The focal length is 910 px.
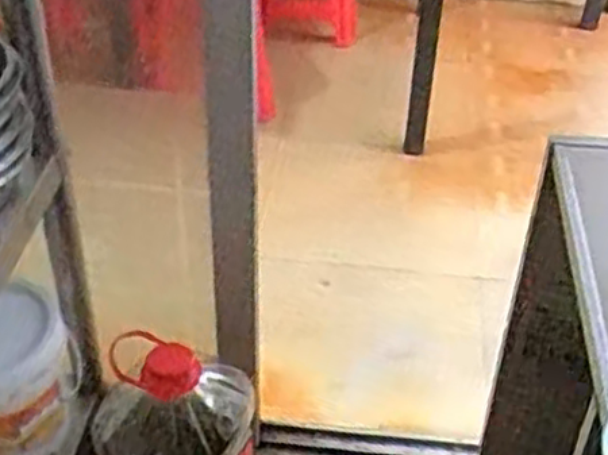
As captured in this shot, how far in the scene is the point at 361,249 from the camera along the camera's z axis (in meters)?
2.029

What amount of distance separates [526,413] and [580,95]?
1522 mm

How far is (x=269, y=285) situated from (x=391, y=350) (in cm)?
31.7

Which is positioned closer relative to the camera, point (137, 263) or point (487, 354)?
point (137, 263)

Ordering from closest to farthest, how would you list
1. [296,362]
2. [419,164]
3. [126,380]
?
[126,380]
[296,362]
[419,164]

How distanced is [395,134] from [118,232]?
1406 millimetres

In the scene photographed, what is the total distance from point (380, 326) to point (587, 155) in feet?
2.615

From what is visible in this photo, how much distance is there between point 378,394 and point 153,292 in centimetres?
53.1

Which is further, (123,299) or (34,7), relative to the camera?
(123,299)

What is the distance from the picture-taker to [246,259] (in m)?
1.320

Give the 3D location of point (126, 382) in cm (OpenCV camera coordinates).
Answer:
(-24.1, 21.1, 124.0)

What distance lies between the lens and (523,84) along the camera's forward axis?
2.819 meters

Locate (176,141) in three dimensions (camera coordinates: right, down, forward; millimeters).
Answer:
(-179, -121, 1284)

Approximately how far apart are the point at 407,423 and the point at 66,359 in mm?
609

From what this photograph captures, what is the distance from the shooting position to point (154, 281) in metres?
1.333

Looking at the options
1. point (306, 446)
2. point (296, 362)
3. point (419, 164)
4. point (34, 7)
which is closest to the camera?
point (34, 7)

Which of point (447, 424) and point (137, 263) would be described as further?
point (447, 424)

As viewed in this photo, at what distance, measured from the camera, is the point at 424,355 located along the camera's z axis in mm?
1696

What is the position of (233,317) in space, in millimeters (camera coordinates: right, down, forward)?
(-105, 134, 1351)

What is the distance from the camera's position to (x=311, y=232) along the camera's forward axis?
2.068m

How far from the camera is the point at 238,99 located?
126.7 centimetres

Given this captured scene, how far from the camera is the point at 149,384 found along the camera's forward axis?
4.036 ft

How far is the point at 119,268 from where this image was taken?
132.7cm
